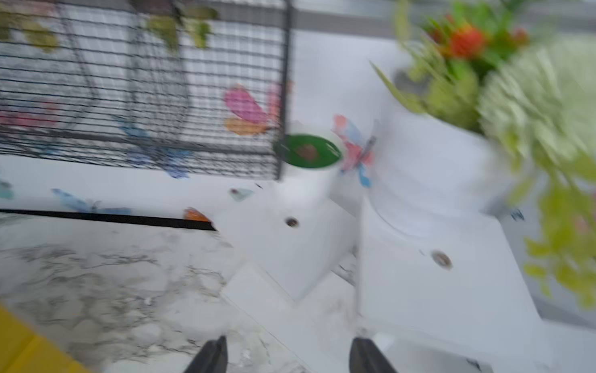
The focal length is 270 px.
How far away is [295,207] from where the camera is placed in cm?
36.0

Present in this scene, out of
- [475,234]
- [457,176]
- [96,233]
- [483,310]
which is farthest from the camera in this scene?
[96,233]

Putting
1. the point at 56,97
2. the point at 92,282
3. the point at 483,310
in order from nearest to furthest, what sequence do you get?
1. the point at 483,310
2. the point at 56,97
3. the point at 92,282

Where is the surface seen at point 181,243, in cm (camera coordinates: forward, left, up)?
(49.1, 21.9, -10.2)

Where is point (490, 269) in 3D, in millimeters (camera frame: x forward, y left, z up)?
(258, -177, -72)

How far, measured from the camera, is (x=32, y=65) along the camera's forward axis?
0.334 metres

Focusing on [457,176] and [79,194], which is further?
[79,194]

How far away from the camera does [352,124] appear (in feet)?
1.377

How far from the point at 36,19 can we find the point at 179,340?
0.418m

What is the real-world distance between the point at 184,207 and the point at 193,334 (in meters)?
0.227

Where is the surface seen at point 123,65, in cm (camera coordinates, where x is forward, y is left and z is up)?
(33.5, 22.0, 14.0)

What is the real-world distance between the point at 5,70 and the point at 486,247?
1.966 ft

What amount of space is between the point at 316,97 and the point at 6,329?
1.303 ft

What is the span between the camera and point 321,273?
1.015ft

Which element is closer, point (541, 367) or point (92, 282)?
point (541, 367)

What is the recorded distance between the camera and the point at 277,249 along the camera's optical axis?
12.75 inches

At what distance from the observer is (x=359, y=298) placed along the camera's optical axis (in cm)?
21.6

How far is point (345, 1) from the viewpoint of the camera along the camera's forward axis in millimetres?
308

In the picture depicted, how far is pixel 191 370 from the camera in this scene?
74 mm

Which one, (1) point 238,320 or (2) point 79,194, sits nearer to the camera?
(1) point 238,320

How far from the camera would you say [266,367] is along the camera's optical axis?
1.212ft

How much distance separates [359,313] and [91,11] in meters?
0.403

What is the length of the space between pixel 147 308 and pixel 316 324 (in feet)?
0.872
